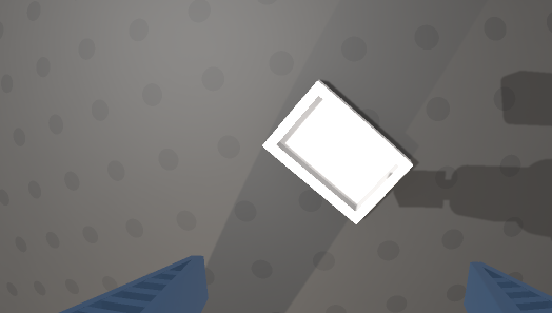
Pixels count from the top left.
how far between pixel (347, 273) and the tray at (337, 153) 105mm
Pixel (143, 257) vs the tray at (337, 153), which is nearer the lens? the tray at (337, 153)
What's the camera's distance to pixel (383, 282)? 328mm
